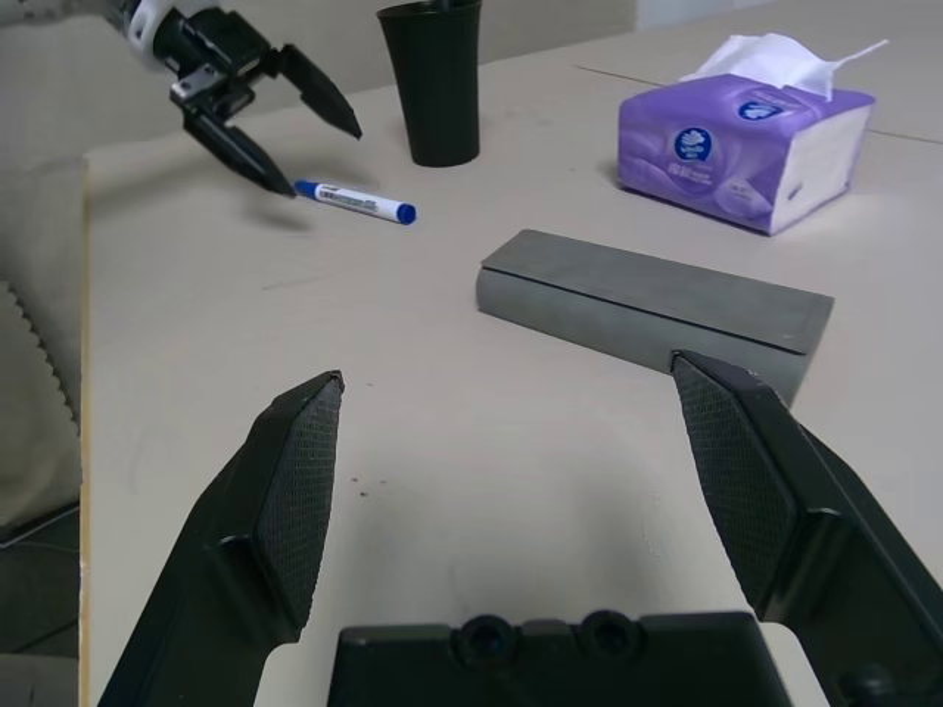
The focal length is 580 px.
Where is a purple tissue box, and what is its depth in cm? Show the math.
Position in the image: (747, 153)
Endpoints: (620, 136), (852, 168)
Size in pixels = sqrt((852 - 620)^2 + (168 - 136)^2) = 234 px
Actual size ≈ 14.5 cm
Depth = focal length * actual size / size in pixels = 580 * 14.5 / 234 = 35.9 cm
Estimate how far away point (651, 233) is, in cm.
36.2
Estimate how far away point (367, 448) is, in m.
0.23
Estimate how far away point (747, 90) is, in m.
0.34
